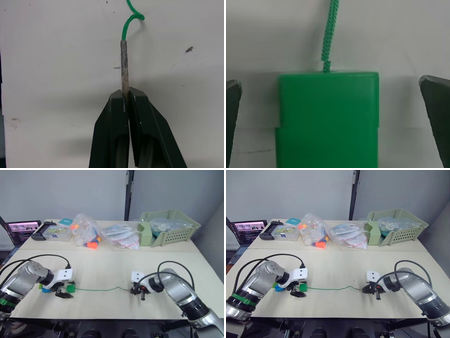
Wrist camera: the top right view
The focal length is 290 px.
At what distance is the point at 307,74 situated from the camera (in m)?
0.086

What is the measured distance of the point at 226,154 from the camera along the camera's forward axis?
0.080 m

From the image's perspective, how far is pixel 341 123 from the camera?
3.58 inches

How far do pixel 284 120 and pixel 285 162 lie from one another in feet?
0.043

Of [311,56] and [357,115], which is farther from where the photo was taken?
[311,56]

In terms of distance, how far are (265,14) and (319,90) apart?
47 mm

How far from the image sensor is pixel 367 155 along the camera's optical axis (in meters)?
0.094

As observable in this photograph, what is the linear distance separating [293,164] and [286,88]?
0.082ft

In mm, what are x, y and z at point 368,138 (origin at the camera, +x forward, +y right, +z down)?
(93, 9, 17)

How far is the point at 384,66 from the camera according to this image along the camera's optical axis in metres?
0.121

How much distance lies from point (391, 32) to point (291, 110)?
0.058 meters

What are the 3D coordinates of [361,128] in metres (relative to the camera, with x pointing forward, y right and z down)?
(0.093, 0.007, 0.014)

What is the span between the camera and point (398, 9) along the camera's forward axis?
0.396 feet

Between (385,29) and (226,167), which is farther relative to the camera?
(385,29)

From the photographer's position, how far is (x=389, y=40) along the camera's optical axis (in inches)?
4.75

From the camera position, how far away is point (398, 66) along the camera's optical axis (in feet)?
0.399

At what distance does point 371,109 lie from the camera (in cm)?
9.3

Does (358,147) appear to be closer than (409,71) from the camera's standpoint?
Yes

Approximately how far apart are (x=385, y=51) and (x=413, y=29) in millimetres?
15

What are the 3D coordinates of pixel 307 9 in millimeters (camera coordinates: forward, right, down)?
(115, -13, -30)

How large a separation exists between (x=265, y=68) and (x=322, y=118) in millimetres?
38
